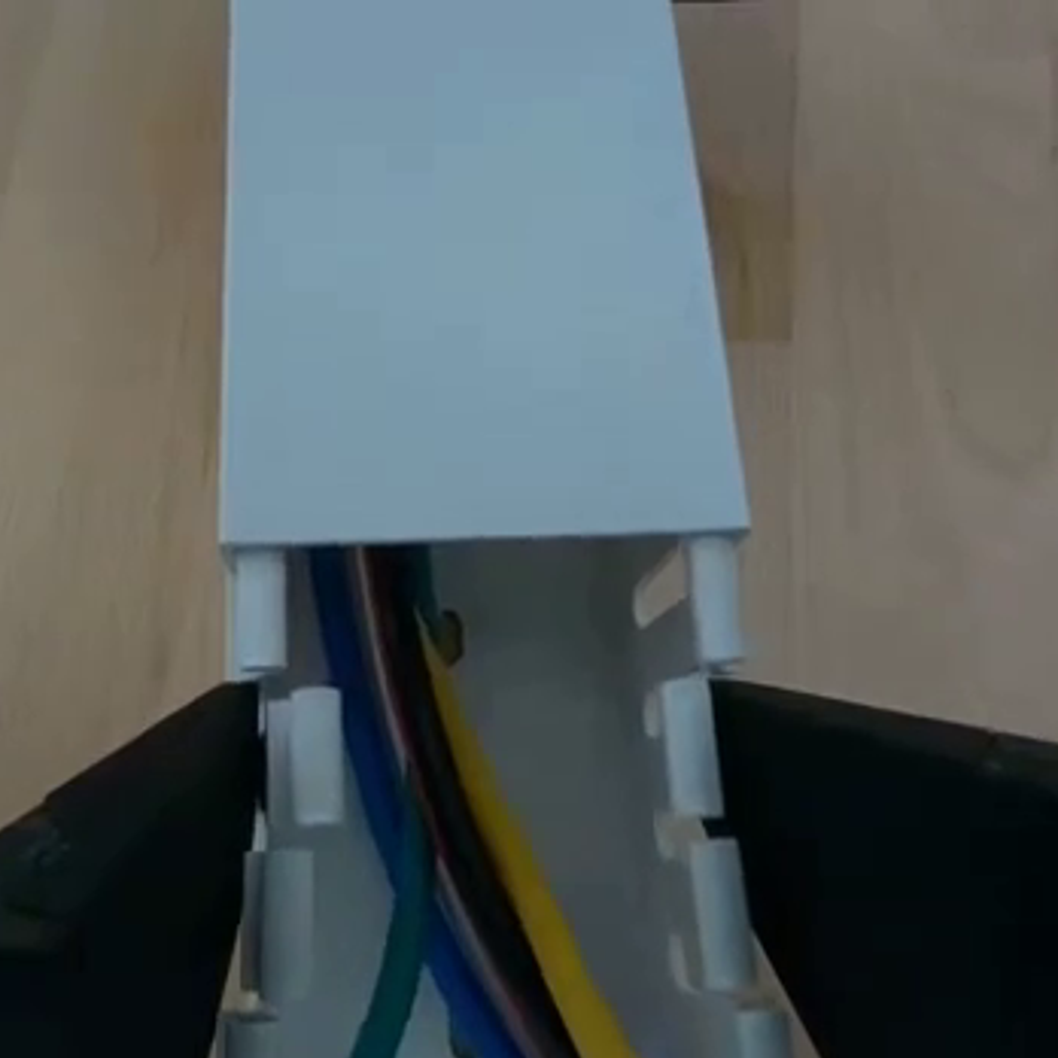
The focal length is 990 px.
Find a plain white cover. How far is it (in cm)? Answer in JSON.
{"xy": [478, 390], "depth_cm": 9.8}
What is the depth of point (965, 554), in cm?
14.3
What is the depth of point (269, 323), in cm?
10.0
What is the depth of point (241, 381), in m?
0.098
